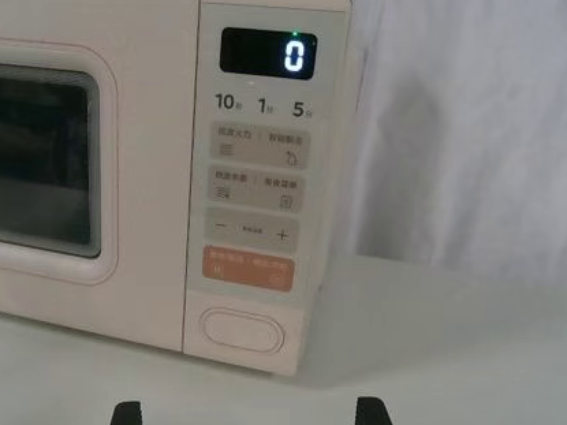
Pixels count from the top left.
- For the log: distance between pixel column 82, row 231 and pixel column 176, row 231?
Options: 7 centimeters | 20 centimeters | 12 centimeters | 33 centimeters
- 7 centimeters
- Depth estimate for pixel column 82, row 231, please.
Options: 72 centimeters | 36 centimeters
- 36 centimeters
- Guess how far pixel column 126, row 133 is from the lens.
Options: 32 centimeters | 64 centimeters | 125 centimeters
- 32 centimeters
- If I'm looking through this camera, how far away is pixel column 306, row 93?
Options: 20 centimeters | 30 centimeters
- 30 centimeters
- Which has the larger depth value, pixel column 433, row 133 or pixel column 131, row 190?
Options: pixel column 131, row 190 | pixel column 433, row 133
- pixel column 433, row 133
- Can you tell how far pixel column 4, row 253 is from the camera?
Options: 37 centimeters | 70 centimeters
- 37 centimeters
- How far is pixel column 433, row 133 from pixel column 306, row 93?
Options: 12 centimeters | 21 centimeters | 37 centimeters | 7 centimeters
- 37 centimeters
- Guess how far pixel column 176, row 231 is from the lens.
Options: 17 centimeters | 68 centimeters | 34 centimeters
- 34 centimeters
